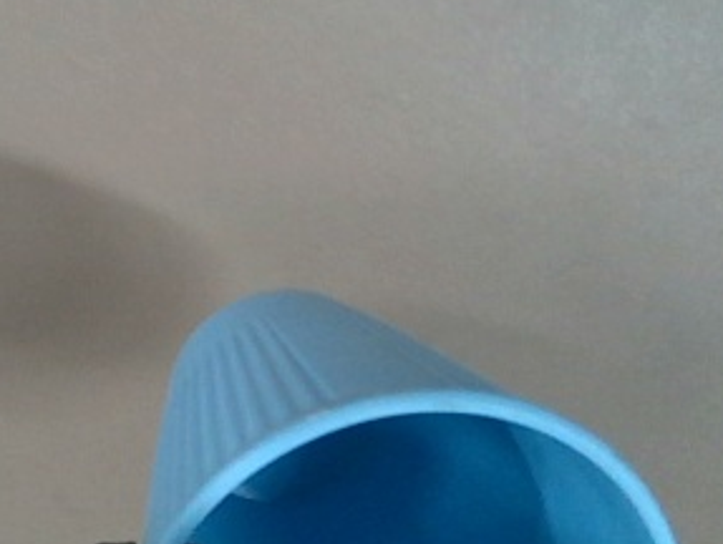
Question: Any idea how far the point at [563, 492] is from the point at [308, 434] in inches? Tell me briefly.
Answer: Somewhere around 3.0 inches.

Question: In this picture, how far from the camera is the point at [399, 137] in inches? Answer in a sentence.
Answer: It's roughly 12.3 inches from the lens.

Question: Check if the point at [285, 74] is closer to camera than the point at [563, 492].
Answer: no

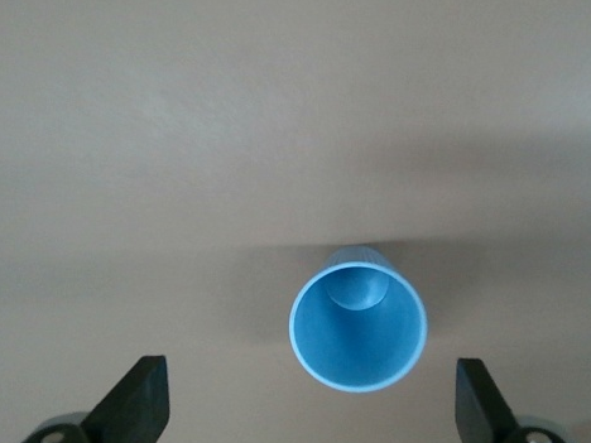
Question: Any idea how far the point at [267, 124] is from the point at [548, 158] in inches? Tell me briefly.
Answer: Somewhere around 8.7 inches.

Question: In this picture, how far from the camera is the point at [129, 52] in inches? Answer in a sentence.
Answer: It's roughly 15.1 inches from the lens.

